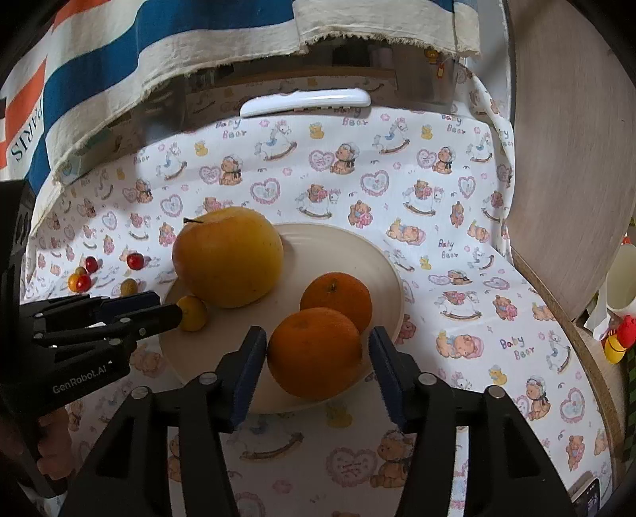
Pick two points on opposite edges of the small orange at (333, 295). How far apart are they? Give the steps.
Actual size ≈ 4.6 cm
Endpoints: (308, 286), (372, 310)
Size in pixels = √((372 - 308)² + (310 - 286)²) = 68 px
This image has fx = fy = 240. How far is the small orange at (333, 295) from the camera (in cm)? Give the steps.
Distance from the camera = focal length × actual size / size in pixels = 240 × 4.6 / 68 = 16.2 cm
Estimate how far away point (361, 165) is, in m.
0.263
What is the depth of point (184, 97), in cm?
23.2
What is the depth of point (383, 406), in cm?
13.2
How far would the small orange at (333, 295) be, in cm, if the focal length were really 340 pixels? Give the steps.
Distance from the camera = focal length × actual size / size in pixels = 340 × 4.6 / 68 = 23.0 cm
